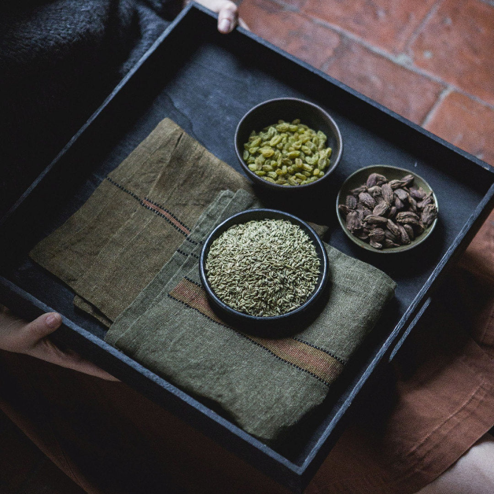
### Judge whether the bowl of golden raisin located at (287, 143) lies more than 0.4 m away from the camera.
yes

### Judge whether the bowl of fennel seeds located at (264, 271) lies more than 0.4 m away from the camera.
yes

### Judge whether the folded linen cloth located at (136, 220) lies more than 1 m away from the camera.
no

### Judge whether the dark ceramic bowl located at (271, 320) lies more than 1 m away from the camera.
no

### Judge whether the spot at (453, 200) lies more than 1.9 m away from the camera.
no

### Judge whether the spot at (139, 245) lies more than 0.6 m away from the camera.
yes

